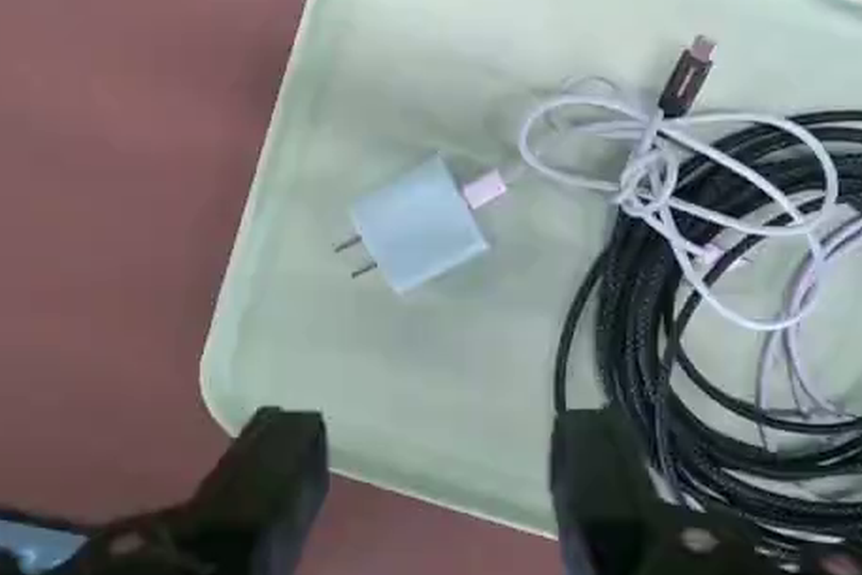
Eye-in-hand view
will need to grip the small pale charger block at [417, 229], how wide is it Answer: 0.046 metres
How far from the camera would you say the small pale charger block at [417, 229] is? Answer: 0.305 metres
